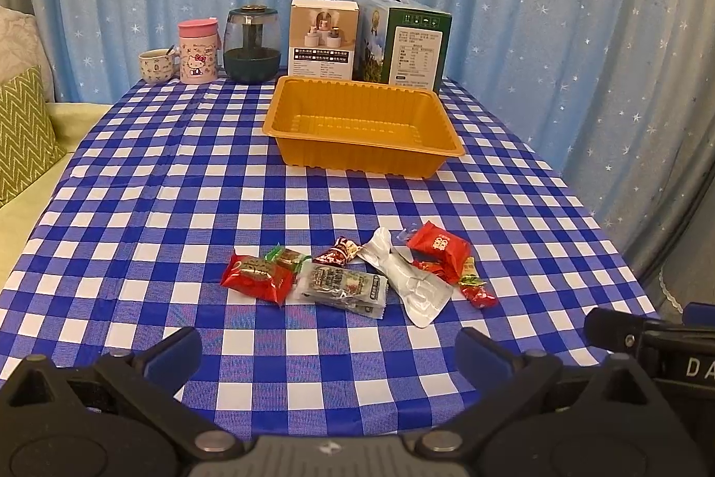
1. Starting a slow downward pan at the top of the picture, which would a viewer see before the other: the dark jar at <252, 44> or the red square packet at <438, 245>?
The dark jar.
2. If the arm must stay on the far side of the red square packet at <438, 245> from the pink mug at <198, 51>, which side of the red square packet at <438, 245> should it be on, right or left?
Right.
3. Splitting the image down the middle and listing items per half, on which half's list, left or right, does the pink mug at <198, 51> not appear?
Right.
